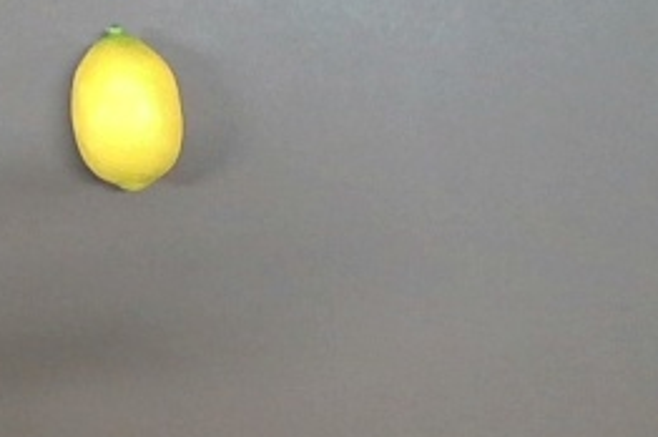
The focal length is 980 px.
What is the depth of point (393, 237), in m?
0.605
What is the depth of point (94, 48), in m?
0.547
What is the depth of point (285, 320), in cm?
61.8
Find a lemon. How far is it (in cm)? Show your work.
Pixel: (124, 86)
Edges: (126, 33), (126, 189)
Size in pixels = 189 - 33 = 156 px
Real size ≈ 8.6 cm
Depth = focal length · real size / size in pixels = 980 · 8.6 / 156 = 54.0 cm
